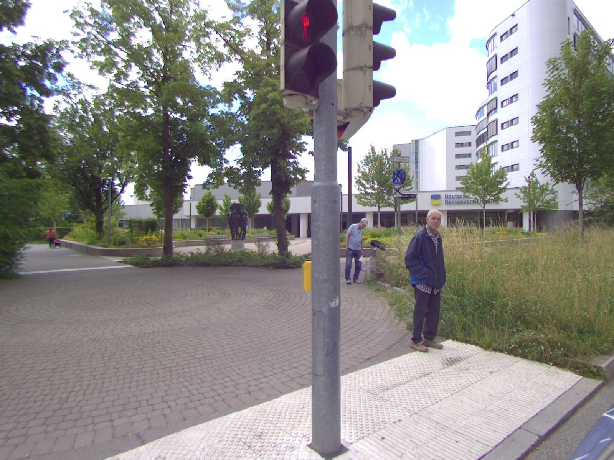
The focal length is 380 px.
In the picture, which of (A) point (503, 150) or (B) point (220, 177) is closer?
(B) point (220, 177)

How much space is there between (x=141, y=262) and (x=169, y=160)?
4585 millimetres

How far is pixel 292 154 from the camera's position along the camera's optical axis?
14836 mm

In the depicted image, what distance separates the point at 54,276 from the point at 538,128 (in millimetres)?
15627

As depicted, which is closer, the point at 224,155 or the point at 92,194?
the point at 224,155

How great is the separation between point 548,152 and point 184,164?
1418cm

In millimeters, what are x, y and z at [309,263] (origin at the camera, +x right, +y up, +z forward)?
(74, -1198, 14212)

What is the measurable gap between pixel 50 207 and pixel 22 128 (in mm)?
33049

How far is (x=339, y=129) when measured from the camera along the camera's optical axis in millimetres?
2534

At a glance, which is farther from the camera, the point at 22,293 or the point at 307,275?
the point at 307,275

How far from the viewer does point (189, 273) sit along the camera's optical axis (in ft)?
39.5

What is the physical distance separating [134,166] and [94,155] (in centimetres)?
795

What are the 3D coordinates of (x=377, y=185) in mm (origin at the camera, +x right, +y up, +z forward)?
(5112, 3132, 27596)

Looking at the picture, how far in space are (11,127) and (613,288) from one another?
1589 centimetres

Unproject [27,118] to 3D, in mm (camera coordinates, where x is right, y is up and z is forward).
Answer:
(-8804, 3374, 12010)

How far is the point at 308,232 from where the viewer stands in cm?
5663

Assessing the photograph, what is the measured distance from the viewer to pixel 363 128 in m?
2.95

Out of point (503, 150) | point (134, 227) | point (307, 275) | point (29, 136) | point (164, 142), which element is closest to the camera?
point (307, 275)

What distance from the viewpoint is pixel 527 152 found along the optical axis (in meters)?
52.9

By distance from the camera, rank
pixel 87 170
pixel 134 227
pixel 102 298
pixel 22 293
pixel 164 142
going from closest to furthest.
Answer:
pixel 102 298, pixel 22 293, pixel 164 142, pixel 134 227, pixel 87 170

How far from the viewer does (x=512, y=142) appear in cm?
5572

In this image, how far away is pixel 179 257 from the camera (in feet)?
58.2

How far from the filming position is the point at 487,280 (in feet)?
18.3
